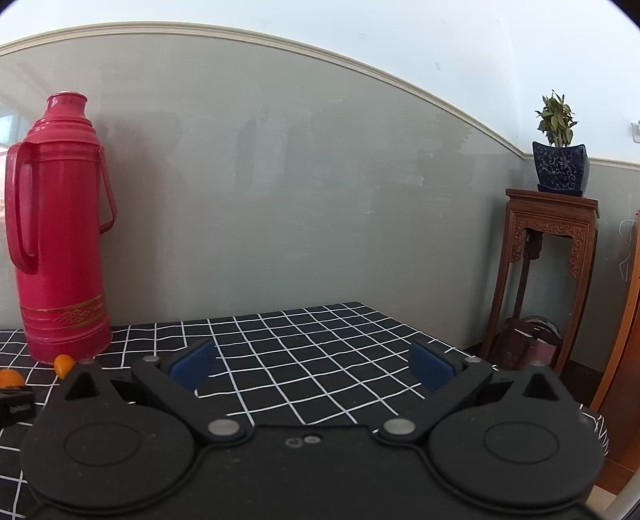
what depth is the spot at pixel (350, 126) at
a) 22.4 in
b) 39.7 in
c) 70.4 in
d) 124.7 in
a
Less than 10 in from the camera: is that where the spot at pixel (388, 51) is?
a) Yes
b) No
b
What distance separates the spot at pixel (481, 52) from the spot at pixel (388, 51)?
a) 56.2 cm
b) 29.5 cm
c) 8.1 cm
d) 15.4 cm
a
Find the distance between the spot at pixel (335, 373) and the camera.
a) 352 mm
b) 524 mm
a
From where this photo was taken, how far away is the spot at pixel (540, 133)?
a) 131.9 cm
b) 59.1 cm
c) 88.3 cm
c
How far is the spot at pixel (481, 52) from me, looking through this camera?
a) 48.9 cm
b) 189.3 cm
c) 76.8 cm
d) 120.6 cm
c
